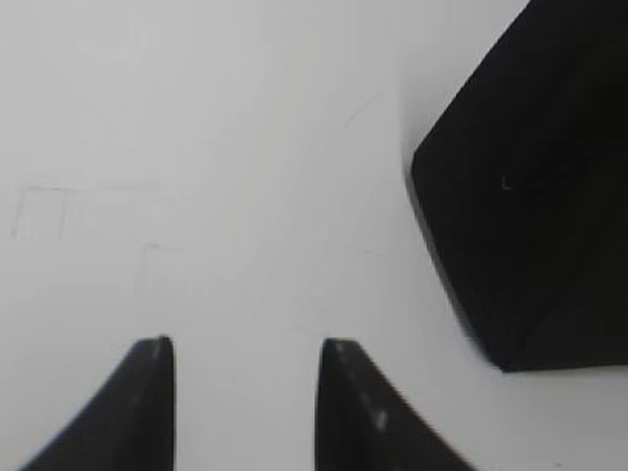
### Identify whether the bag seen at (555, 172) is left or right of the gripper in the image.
Right

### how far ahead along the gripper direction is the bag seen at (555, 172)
About 25.3 centimeters

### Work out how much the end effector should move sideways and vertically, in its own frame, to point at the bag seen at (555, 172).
Right by 15.3 centimeters, down by 4.8 centimeters

